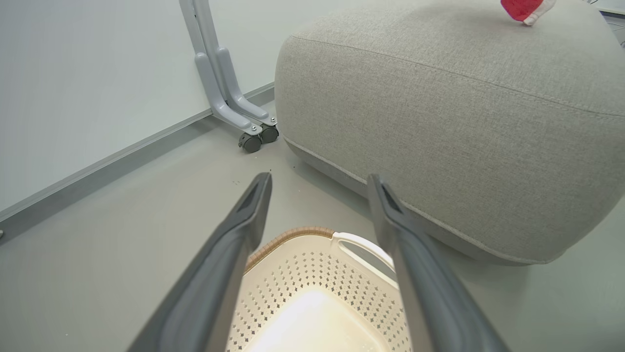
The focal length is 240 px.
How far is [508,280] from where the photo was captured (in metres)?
0.408

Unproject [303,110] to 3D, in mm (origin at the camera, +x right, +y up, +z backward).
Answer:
(-16, 108, -447)

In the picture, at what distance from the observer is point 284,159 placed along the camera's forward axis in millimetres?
662

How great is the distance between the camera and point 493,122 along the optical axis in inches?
10.33

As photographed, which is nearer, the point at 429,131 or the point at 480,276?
the point at 429,131

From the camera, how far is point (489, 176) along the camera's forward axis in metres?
0.281

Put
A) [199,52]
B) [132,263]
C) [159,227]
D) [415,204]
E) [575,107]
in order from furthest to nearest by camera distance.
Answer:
1. [199,52]
2. [159,227]
3. [132,263]
4. [415,204]
5. [575,107]

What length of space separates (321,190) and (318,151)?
0.130 metres

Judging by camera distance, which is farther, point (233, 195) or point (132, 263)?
point (233, 195)

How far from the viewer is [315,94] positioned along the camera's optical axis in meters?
0.408

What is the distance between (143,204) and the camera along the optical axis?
549 millimetres

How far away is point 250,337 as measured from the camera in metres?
0.342

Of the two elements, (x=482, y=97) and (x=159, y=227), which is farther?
(x=159, y=227)

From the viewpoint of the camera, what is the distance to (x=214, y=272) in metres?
0.062

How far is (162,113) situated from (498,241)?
0.757 m

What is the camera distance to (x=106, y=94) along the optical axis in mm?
509

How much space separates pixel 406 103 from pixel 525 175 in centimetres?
15.7

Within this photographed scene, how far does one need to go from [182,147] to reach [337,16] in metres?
0.554

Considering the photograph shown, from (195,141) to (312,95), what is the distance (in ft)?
1.558

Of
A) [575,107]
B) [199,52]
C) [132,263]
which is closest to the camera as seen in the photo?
[575,107]

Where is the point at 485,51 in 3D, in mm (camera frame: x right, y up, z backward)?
(213, 144, -284)

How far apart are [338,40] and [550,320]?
56.4 cm

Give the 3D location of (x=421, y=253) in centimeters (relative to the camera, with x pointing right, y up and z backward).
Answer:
(3.3, -2.5, -7.0)
